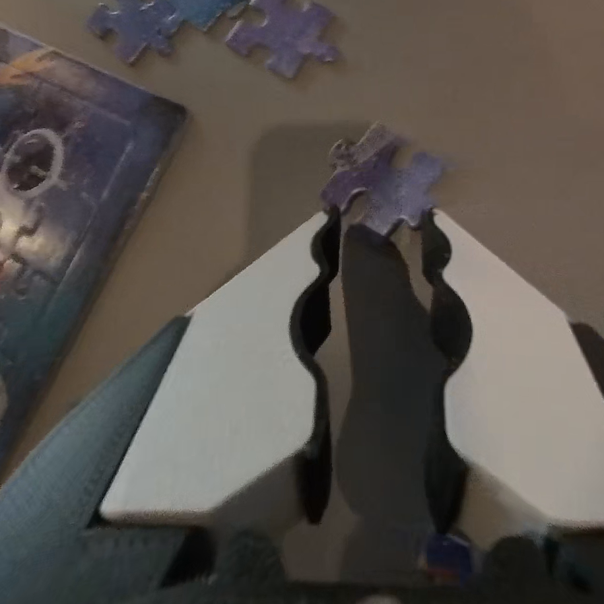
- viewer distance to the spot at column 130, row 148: 0.199 m
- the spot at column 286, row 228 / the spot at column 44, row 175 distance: 0.103 m
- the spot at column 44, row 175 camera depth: 0.213 m
